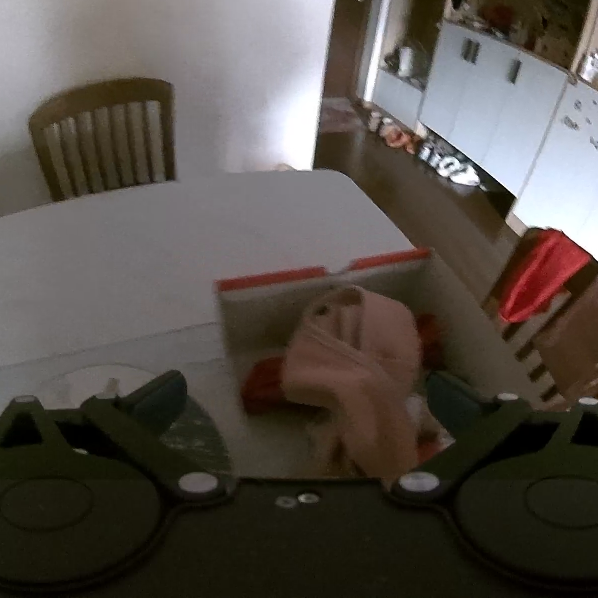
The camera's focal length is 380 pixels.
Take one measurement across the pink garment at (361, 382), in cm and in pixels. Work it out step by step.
Actual span ≈ 10.2 cm
Opposite edges: (283, 379), (414, 384)
Span in the image = √((414 - 283)² + (384 - 379)²) = 131 px
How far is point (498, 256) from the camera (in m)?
1.73
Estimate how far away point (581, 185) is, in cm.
139.9
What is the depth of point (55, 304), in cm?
36.7
